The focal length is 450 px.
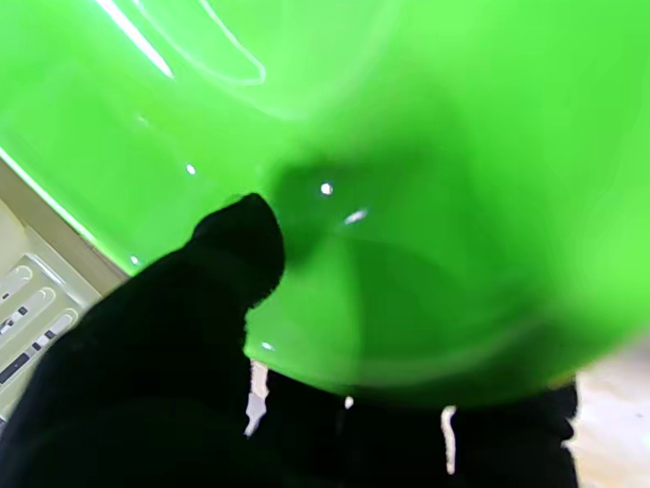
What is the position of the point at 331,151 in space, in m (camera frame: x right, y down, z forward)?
(0.001, -0.024, 0.116)

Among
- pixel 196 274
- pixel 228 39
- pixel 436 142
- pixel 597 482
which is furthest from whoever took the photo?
pixel 597 482

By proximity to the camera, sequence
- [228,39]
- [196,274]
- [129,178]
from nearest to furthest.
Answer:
[196,274] < [228,39] < [129,178]

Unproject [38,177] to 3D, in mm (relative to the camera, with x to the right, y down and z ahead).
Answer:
(-92, -21, 141)

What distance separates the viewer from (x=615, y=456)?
5.93 inches

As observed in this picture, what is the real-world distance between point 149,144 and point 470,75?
10.2cm

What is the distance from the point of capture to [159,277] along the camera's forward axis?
0.072 meters

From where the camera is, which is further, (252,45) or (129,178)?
(129,178)

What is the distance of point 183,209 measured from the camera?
5.48 inches

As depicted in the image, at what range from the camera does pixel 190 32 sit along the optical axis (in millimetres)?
125

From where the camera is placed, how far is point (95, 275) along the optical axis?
0.967 feet

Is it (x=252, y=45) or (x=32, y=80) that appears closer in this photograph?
(x=252, y=45)

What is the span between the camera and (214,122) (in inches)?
5.25

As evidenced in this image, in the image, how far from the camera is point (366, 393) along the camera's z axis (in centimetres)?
10.9

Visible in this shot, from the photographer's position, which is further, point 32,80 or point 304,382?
point 32,80

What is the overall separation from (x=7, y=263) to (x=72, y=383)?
242 mm

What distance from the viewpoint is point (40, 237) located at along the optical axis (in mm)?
269

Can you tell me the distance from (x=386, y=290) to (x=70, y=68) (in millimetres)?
125

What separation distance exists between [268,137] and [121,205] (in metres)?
0.054

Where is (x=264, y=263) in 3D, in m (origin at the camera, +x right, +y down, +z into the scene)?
(-0.013, 0.004, 0.092)

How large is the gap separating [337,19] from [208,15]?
0.136 ft

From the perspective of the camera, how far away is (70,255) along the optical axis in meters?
0.284
